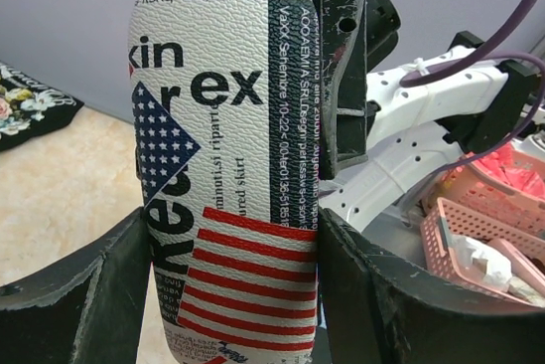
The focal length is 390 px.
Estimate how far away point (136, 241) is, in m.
0.12
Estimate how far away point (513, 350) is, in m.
0.05
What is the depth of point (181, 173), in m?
0.13
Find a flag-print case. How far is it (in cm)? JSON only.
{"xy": [223, 46], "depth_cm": 11.7}
